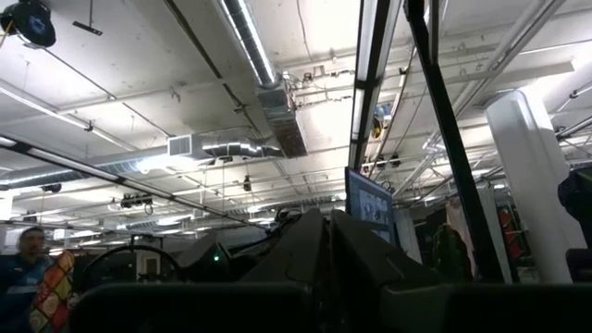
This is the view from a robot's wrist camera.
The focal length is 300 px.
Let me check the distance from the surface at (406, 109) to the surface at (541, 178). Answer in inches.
59.4in
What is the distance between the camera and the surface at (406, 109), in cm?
354.1cm
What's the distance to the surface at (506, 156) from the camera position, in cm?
326.0cm
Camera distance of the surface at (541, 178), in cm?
292.9cm
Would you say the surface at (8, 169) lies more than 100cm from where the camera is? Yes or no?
yes
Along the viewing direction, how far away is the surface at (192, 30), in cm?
237.8cm
